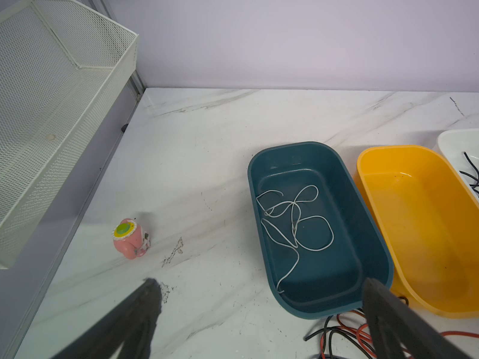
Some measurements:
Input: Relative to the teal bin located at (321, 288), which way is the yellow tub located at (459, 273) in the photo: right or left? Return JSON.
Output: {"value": "right"}
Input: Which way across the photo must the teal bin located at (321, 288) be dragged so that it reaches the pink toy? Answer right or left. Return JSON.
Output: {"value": "left"}
